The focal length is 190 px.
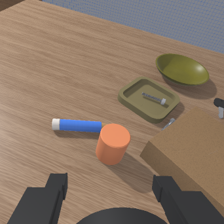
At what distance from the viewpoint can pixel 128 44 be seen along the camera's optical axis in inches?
20.76

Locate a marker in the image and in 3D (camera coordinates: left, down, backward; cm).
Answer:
(77, 125), at (5.2, 2.1, -27.9)

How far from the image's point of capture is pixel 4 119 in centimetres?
27.6

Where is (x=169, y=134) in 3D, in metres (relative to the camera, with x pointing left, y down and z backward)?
(-0.076, 0.031, -0.270)

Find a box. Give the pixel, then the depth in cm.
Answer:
(223, 173), 24.2 cm

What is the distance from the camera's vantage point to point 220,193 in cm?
22.2

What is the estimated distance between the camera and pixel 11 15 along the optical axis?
20.59 inches

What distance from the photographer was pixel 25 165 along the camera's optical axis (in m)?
0.233

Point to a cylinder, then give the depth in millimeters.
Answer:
(113, 143), 233 millimeters

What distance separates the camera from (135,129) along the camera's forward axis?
0.318 metres

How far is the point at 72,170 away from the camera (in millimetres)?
242

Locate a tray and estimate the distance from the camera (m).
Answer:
[147, 102], 0.368 m

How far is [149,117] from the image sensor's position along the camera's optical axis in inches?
12.98

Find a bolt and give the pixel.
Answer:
[170,122]
